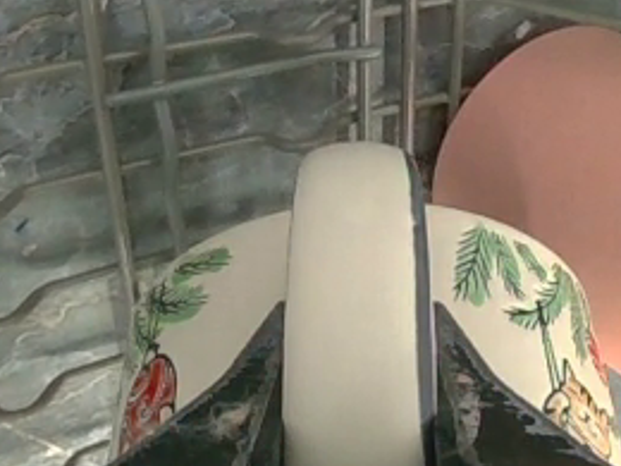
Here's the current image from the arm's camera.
Operator: Is pixel (617, 106) less than 17 cm away from where the picture was taken? True or false?
Robot: false
Operator: Is pixel (275, 63) less than 46 cm away from where the picture was taken? True or false?
Robot: true
Operator: Is pixel (32, 378) less than 60 cm away from where the picture was taken? True or false?
Robot: true
Operator: Is pixel (316, 15) less than 12 cm away from where the picture was taken? True or false?
Robot: false
Operator: Is pixel (443, 273) less than 10 cm away from where the picture was taken? True or false?
Robot: false
Operator: Is pixel (144, 103) less than 52 cm away from where the picture was taken? True or false?
Robot: true
Operator: I need to know if pixel (149, 72) is closer than 56 cm to the camera. True or false?
Robot: true
